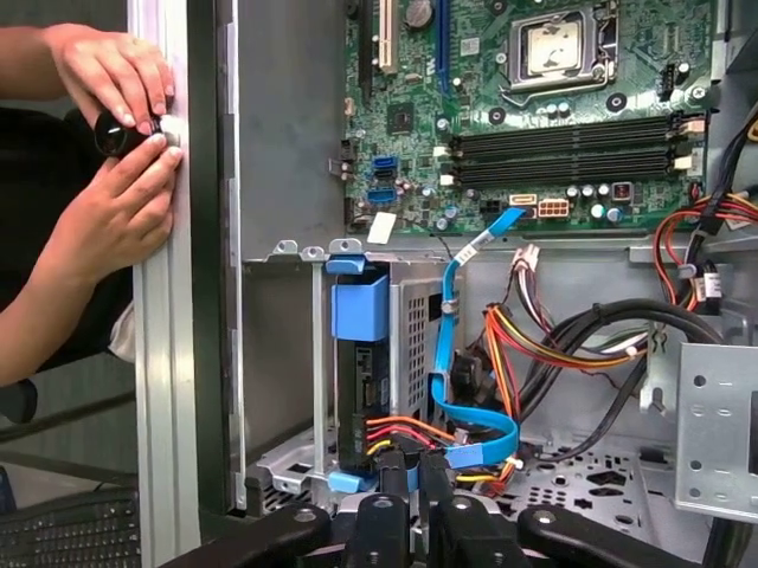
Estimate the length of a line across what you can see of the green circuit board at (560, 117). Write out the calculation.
Real span: about 24.2 cm
Opposite edges: (346, 117), (705, 117)
Apparent span = 705 - 346 = 359 px
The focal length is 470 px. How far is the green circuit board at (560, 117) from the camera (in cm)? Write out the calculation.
Distance from the camera = focal length * real span / apparent span = 470 * 24.2 / 359 = 31.7 cm
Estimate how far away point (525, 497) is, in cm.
25.9
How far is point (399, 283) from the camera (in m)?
0.237
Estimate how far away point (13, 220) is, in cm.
62.4
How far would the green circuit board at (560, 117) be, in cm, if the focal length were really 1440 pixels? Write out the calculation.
Distance from the camera = focal length * real span / apparent span = 1440 * 24.2 / 359 = 97.1 cm
